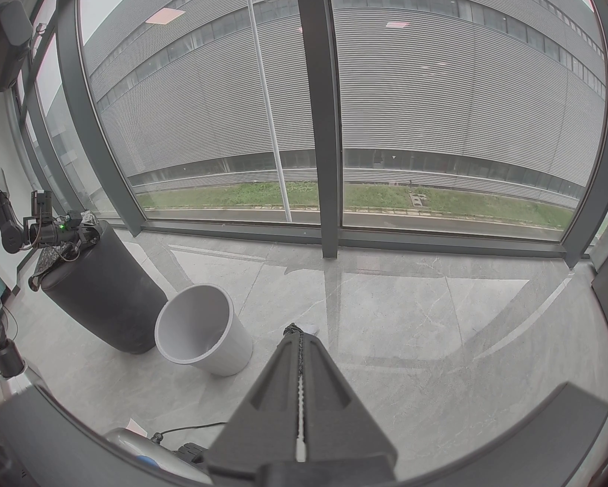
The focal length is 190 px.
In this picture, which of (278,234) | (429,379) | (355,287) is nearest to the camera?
(429,379)

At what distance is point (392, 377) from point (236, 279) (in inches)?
27.55

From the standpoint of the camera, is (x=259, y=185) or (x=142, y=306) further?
(x=259, y=185)

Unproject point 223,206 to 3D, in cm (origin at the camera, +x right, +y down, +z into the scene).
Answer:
(-44.2, -19.9, 99.8)

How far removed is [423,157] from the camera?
608mm

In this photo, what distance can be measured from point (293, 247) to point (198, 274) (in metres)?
0.491

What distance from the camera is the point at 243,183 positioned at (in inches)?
34.14

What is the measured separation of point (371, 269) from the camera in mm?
784

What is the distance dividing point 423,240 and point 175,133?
4.196 feet

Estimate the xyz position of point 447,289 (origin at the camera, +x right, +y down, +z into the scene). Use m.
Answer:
(0.571, 0.187, 0.656)

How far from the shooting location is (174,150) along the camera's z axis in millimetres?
796

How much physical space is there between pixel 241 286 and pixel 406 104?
36.60 inches

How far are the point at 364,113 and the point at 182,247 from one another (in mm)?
1145

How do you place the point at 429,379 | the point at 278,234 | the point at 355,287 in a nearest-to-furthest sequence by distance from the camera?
the point at 429,379, the point at 355,287, the point at 278,234

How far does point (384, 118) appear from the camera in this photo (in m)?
0.552

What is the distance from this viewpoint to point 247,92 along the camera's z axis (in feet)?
1.885

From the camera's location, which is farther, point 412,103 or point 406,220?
point 406,220

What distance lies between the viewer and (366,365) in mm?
518

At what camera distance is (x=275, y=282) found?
2.599ft

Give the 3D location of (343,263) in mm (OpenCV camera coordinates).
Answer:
(170, 88, 826)

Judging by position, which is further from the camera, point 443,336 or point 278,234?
point 278,234

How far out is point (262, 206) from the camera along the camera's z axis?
94.4 cm

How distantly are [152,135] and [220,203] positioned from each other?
536mm
